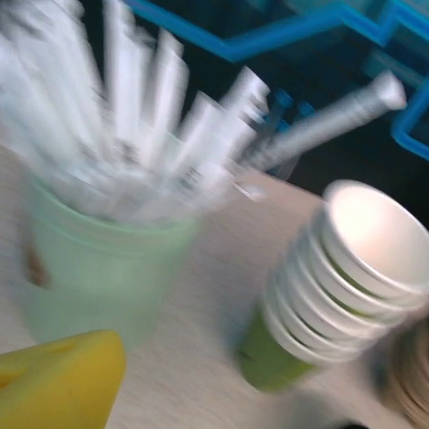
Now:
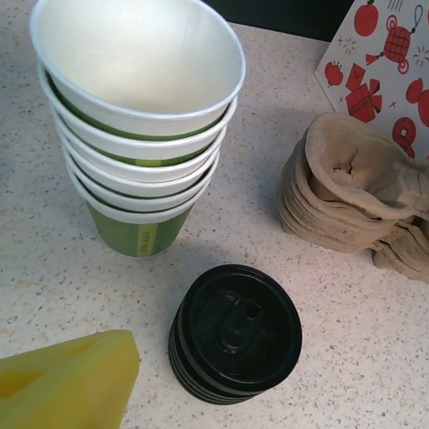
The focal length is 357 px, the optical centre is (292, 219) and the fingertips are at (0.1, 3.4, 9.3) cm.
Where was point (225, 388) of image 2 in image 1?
out of view
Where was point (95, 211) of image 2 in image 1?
[264, 333]
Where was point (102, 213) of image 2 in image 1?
[272, 334]
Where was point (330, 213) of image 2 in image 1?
out of view
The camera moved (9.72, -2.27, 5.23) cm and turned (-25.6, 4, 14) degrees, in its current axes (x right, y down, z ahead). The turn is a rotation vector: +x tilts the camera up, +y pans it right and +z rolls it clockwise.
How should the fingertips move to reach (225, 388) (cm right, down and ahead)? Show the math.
Match in image 1: out of view, so can't triangulate
Depth by eye ~ 22.8 cm
Right of the camera = (x - centre x) * depth / focal length = (225 - 292) * 22.8 / 357 = -4.3 cm
Down from the camera = (y - centre y) * depth / focal length = (388 - 219) * 22.8 / 357 = 10.8 cm
From the fingertips = (right, down, depth) - fingertips = (-4.3, 10.8, 22.8) - (0.1, 3.4, 9.3) = (-4.4, 7.4, 13.5) cm
Would closing now pinch that exact spot? no
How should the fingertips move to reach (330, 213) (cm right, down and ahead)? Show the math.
Match in image 1: out of view, so can't triangulate
Depth by eye ~ 28.5 cm
Right of the camera = (x - centre x) * depth / focal length = (330 - 292) * 28.5 / 357 = 3.0 cm
Down from the camera = (y - centre y) * depth / focal length = (213 - 219) * 28.5 / 357 = -0.5 cm
From the fingertips = (right, down, depth) - fingertips = (3.0, -0.5, 28.5) - (0.1, 3.4, 9.3) = (2.9, -3.9, 19.2) cm
Would closing now pinch that exact spot? no
